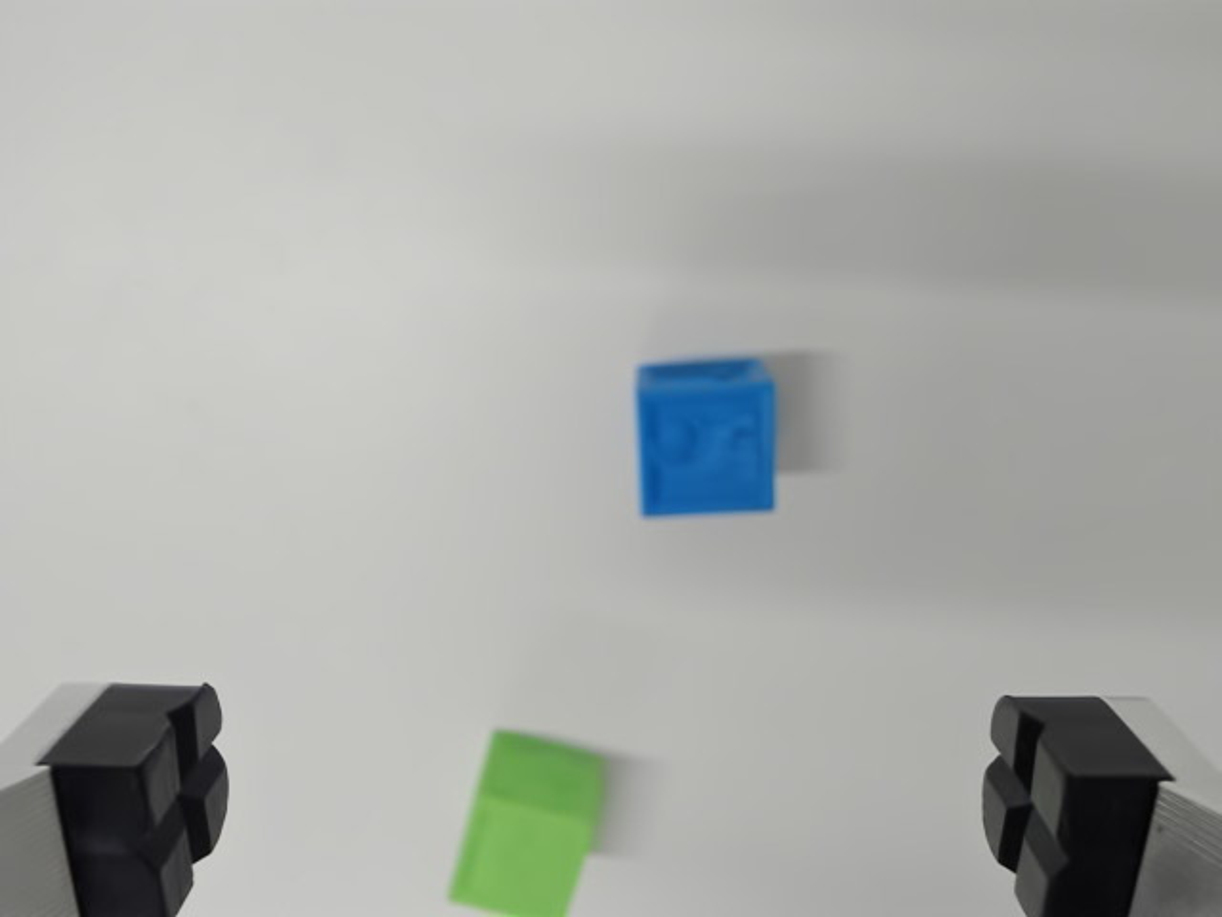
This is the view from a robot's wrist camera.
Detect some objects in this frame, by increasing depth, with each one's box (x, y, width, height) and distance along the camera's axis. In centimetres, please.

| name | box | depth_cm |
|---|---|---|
| blue cube | [638, 359, 137, 157] | 38.1 |
| green block | [451, 732, 152, 185] | 42.3 |

